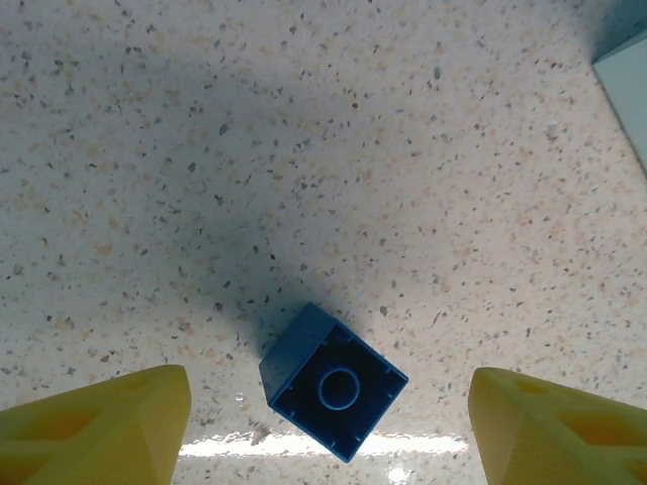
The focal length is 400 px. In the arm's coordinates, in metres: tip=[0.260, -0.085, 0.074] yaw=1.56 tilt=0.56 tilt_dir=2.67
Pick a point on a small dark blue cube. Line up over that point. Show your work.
Small dark blue cube: at (334, 384)
Where the gripper would land: (303, 354)
Gap right in the image ≈ 0.010 m
Gap up in the image ≈ -0.011 m
Image right, in the arm's axes = (cos(yaw), sin(yaw)) = (cos(1.56), sin(1.56)) = (0.011, 1.000)
Image up, in the arm's axes = (-sin(yaw), cos(yaw)) = (-1.000, 0.011)
Move = gap right × image right + gap up × image up = 0.010 × (0.011, 1.000) + (-0.011) × (-1.000, 0.011) = (0.011, 0.010) m
New position = tip + move = (0.260, -0.085) + (0.011, 0.010) = (0.271, -0.075) m
Length of the move = √(0.011² + 0.010²) = 0.015 m
Lined up before moving (within 0.02 m)? 0.015 < 0.02, so yes
